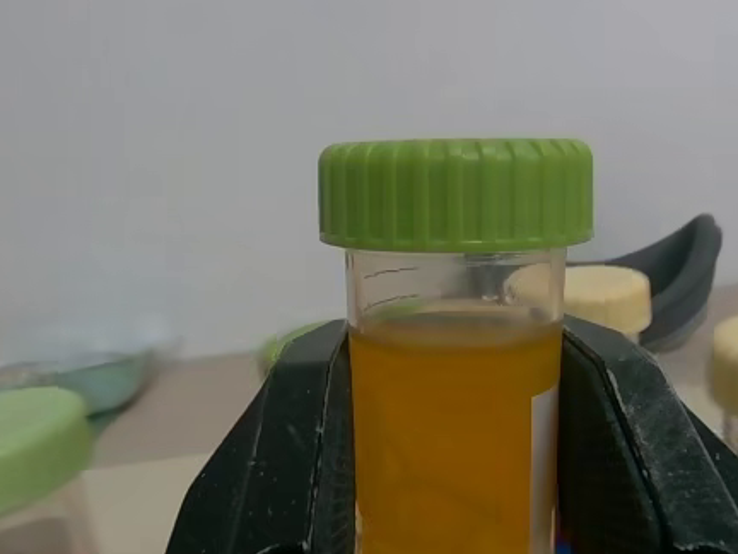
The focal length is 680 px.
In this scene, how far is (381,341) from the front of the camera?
0.277ft

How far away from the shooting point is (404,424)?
84 millimetres

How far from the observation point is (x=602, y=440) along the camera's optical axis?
0.072 meters

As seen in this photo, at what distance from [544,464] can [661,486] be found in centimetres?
2.3

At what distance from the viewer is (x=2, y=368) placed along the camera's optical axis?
607mm

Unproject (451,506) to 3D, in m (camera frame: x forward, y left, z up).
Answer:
(0.083, -0.010, -0.028)

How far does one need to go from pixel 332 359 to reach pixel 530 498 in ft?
0.098

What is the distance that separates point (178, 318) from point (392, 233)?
1.908 ft

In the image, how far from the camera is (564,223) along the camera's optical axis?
7.8 cm

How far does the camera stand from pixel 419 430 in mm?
83

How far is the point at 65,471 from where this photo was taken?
0.174m

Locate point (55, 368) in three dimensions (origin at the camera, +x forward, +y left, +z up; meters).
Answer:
(0.553, 0.250, -0.073)

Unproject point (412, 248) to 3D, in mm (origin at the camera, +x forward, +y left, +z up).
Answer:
(77, -5, 3)

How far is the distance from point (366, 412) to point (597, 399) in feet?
0.094

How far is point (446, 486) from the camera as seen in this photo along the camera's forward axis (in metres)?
0.083

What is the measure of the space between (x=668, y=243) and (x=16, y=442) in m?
0.507

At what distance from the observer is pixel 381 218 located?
0.258 feet
